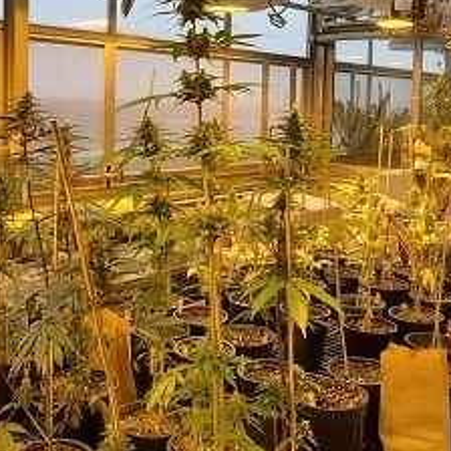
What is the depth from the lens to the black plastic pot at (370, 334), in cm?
239.1
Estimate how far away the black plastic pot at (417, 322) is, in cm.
250.9
